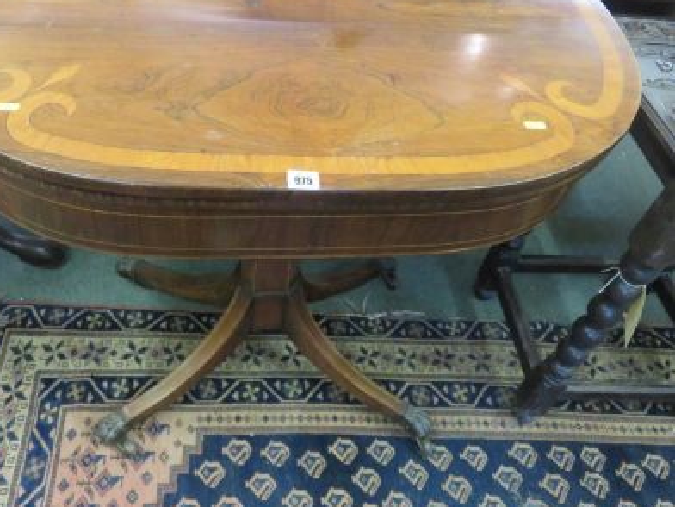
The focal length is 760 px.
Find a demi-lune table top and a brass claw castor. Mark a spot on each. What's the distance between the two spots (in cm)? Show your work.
Demi-lune table top: at (269, 81), depth ≈ 91.4 cm
Brass claw castor: at (117, 435), depth ≈ 123.7 cm
Gap in the image plane ≈ 56.9 cm
Depth gap = 123.7 − 91.4 = 32.3 cm
Total distance = √(gap in the image plane² + depth gap²) = √(56.9² + 32.3²) = 65.4 cm
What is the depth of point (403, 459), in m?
1.272
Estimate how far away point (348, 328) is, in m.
1.434
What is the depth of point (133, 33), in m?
0.960
